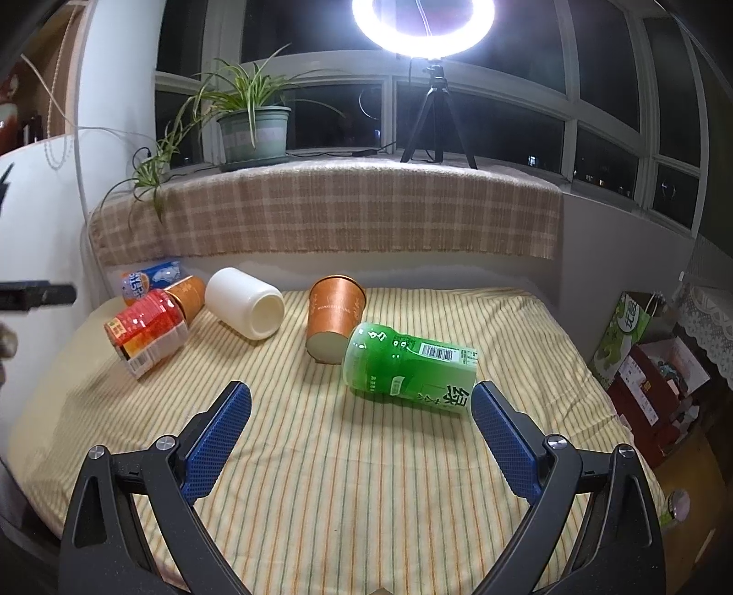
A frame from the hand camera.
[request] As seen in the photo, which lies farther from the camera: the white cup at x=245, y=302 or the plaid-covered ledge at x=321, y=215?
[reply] the plaid-covered ledge
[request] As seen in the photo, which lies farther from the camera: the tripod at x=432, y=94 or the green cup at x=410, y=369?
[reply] the tripod
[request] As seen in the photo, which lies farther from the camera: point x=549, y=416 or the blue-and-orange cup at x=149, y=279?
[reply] the blue-and-orange cup at x=149, y=279
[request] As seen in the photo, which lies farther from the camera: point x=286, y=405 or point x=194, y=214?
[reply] point x=194, y=214
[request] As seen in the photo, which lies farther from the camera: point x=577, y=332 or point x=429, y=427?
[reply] point x=577, y=332
